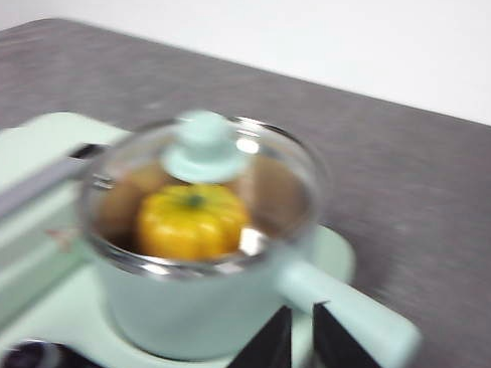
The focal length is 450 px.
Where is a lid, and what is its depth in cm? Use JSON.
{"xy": [204, 183], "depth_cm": 26.9}
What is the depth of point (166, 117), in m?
0.646
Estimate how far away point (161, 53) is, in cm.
81.5
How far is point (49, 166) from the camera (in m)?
0.328
